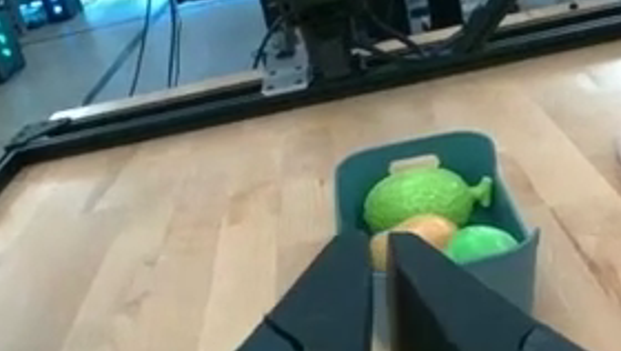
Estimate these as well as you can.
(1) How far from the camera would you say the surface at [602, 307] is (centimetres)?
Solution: 38.5 centimetres.
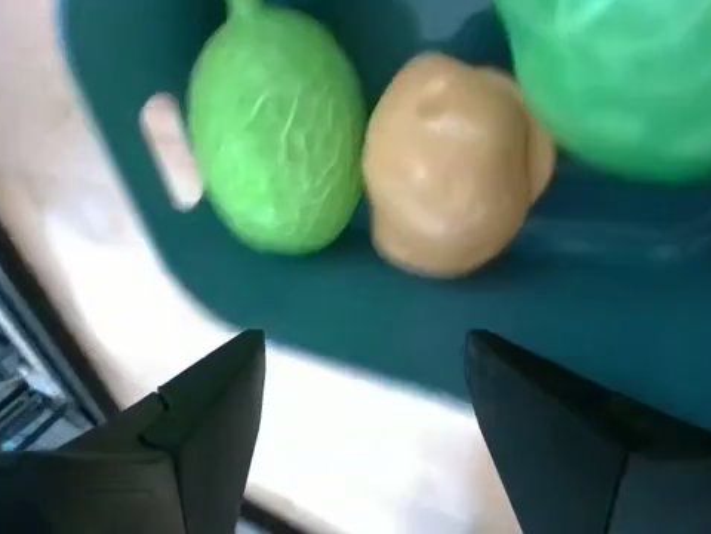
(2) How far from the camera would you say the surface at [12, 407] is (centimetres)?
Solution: 363.5 centimetres.
